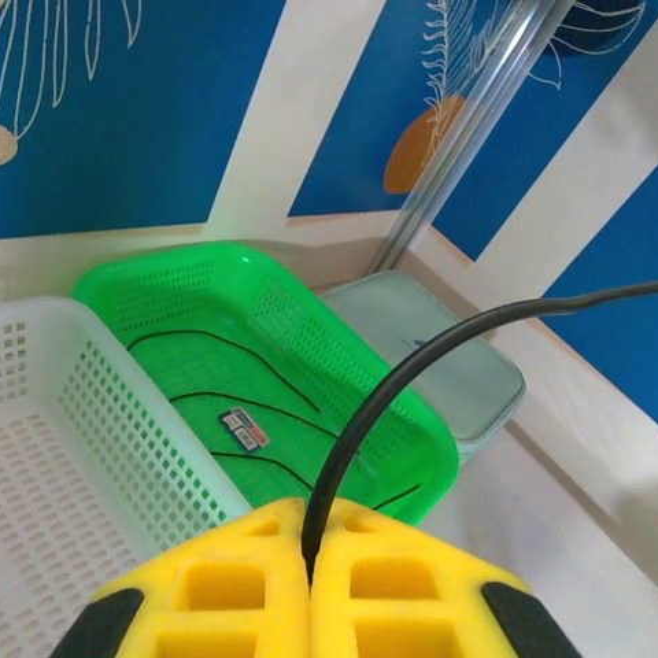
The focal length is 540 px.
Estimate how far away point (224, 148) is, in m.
0.54
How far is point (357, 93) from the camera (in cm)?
60.8
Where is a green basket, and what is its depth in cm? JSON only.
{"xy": [228, 332], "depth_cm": 67.0}
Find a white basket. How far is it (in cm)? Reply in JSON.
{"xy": [33, 469], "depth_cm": 45.1}
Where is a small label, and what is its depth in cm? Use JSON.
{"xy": [237, 418], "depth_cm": 57.8}
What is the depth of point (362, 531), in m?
0.08
